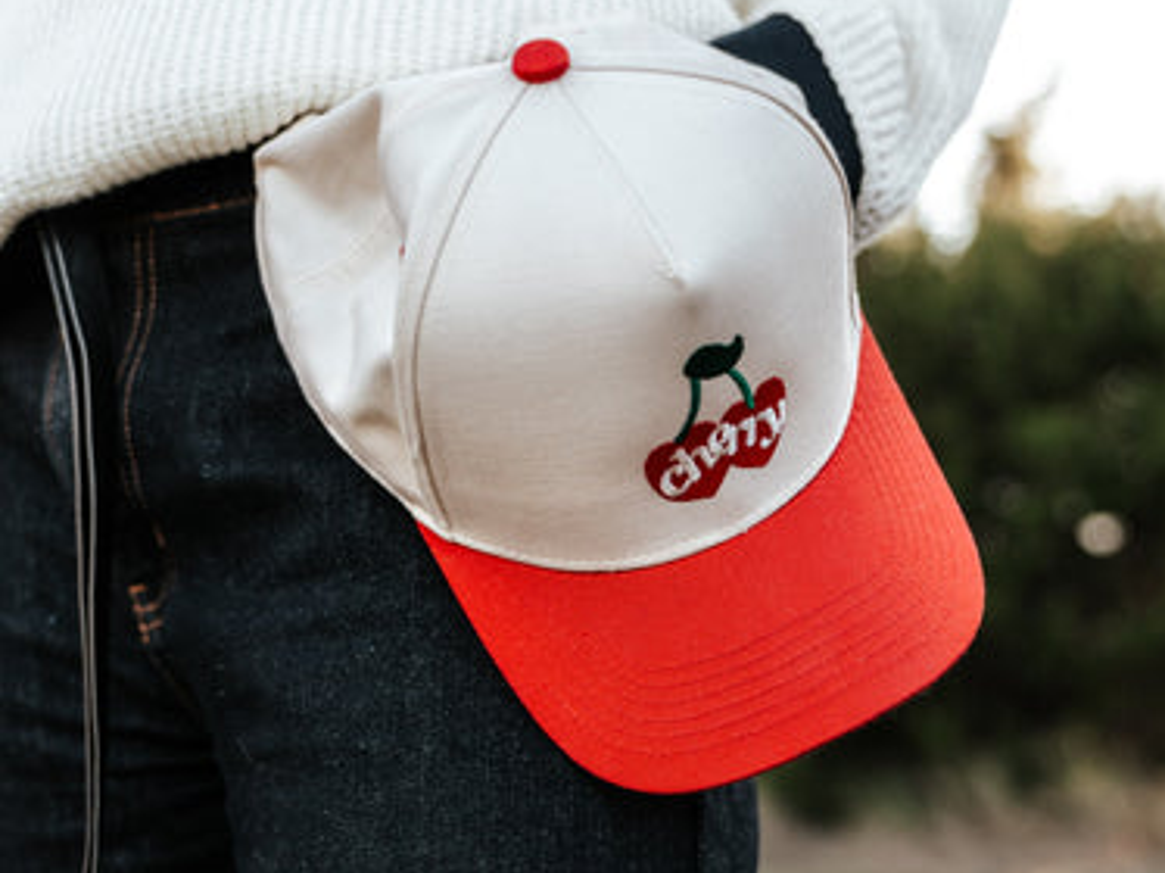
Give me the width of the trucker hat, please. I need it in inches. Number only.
6.8
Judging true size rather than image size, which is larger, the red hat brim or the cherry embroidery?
red hat brim
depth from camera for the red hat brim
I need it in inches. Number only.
34.5
